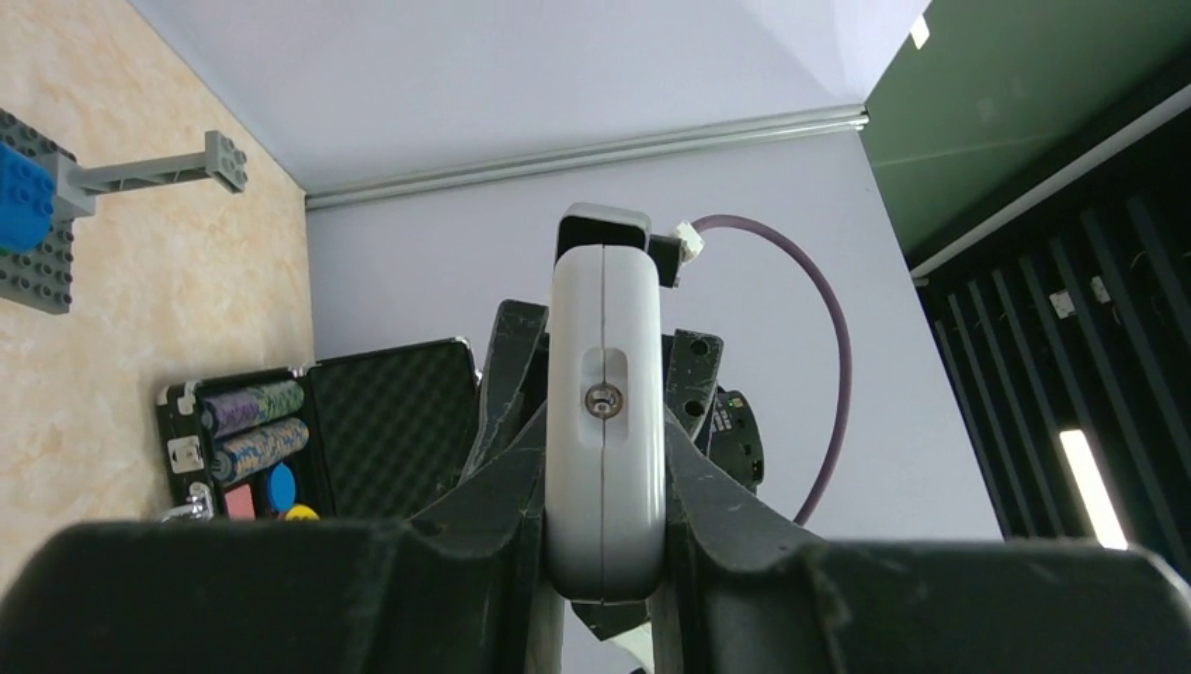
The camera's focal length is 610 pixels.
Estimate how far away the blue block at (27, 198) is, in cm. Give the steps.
Actual size ~ 5.7 cm
Endpoints: (27, 157), (27, 252)
Size in the image = 252 - 157 = 95 px
Distance from the camera = focal length * actual size / size in the image = 610 * 5.7 / 95 = 36.6 cm
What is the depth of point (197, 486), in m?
0.505
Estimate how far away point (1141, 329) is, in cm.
174.5
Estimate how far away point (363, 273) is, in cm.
96.7
